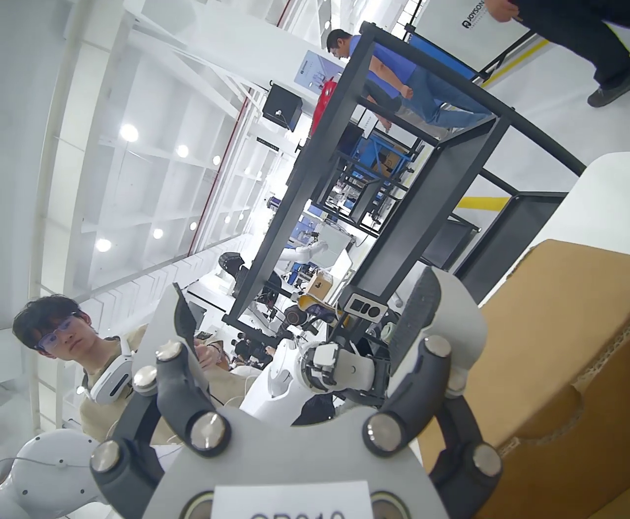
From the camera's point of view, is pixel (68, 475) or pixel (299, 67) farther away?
I think pixel (299, 67).
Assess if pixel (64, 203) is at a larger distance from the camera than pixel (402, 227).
Yep
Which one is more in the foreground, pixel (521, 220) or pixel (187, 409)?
The closer one is pixel (187, 409).
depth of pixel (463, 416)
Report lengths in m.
About 0.073 meters.
